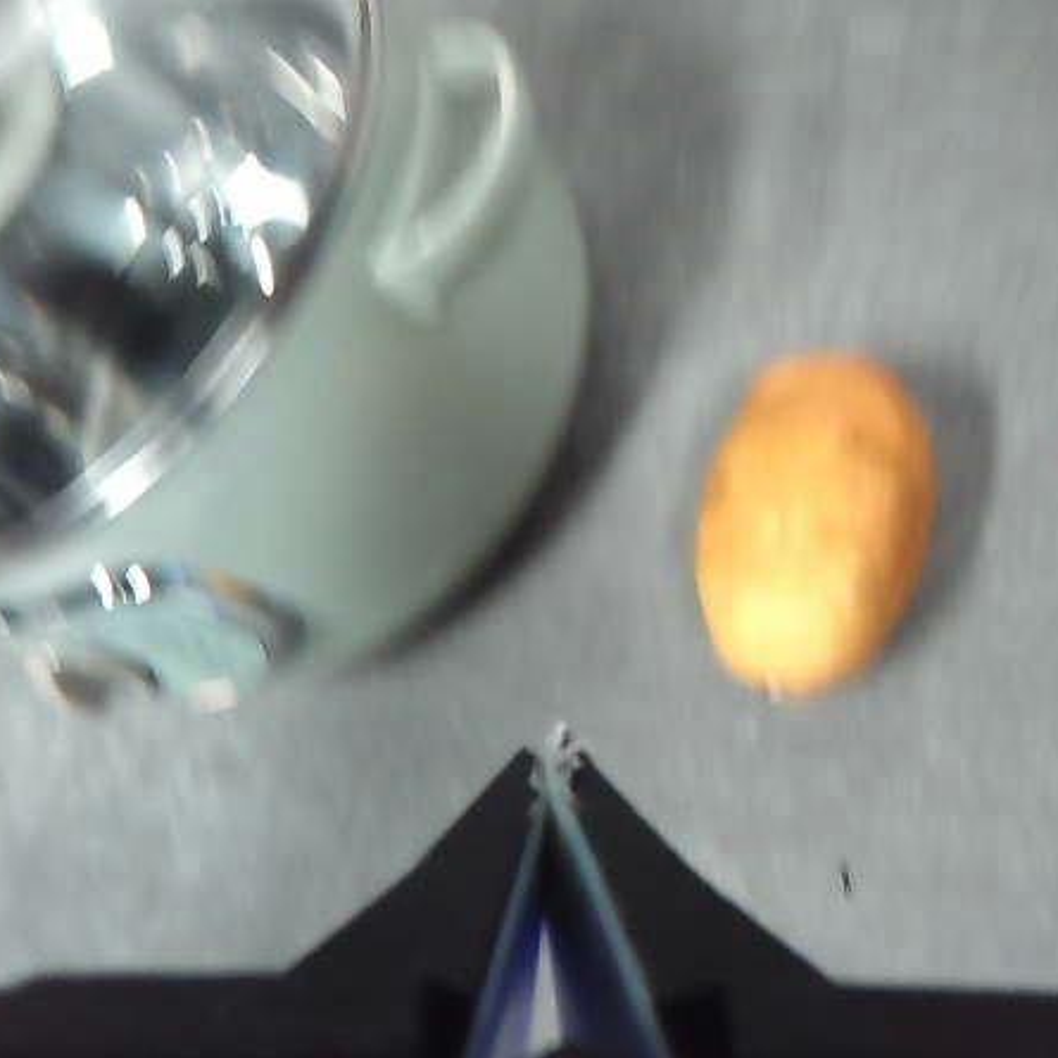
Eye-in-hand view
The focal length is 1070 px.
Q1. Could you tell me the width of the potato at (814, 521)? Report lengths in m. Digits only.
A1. 0.059

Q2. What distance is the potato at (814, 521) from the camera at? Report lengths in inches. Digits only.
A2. 10.3

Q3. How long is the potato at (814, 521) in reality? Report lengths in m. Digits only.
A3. 0.094

